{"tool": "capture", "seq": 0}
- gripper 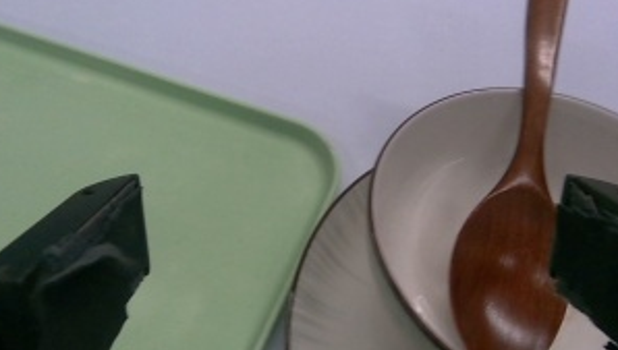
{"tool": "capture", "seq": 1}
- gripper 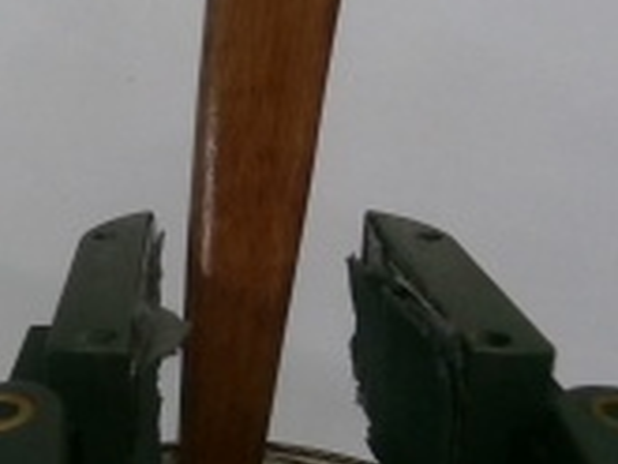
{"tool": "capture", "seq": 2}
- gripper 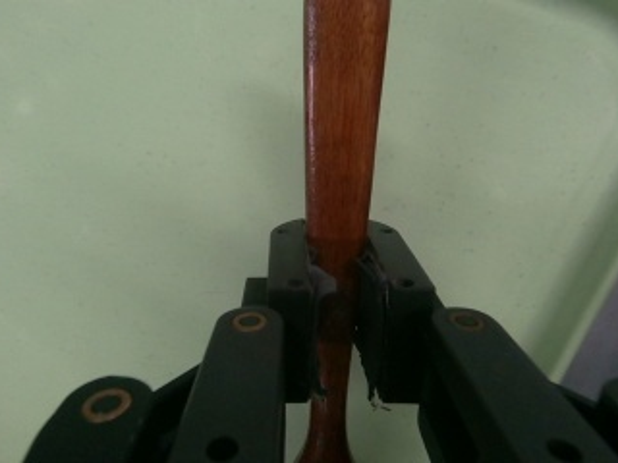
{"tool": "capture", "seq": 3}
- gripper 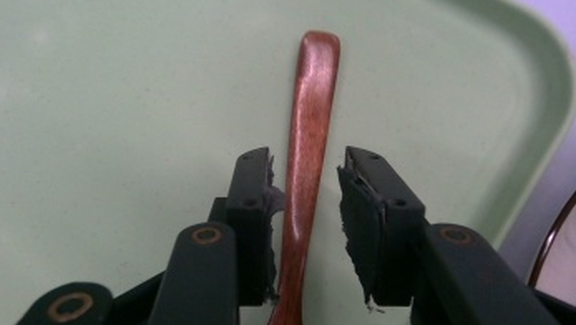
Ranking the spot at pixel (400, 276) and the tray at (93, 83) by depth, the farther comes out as the tray at (93, 83).
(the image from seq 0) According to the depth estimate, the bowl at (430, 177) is 17.9 centimetres from the camera.
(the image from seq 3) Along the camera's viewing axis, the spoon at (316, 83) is 14.2 centimetres out.
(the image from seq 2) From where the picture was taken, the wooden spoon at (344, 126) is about 7.6 centimetres away.
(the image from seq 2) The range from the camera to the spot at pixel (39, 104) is 15.9 centimetres.
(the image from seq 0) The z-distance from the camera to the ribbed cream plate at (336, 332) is 17.8 centimetres.
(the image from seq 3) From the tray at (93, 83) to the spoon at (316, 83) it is 9.6 centimetres.
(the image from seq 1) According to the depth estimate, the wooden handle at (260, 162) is 7.8 centimetres from the camera.
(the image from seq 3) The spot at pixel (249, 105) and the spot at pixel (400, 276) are 9.4 centimetres apart.
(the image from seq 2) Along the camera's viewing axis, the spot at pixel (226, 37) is 14.6 centimetres out.
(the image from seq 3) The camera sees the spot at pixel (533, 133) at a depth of 13.5 centimetres.
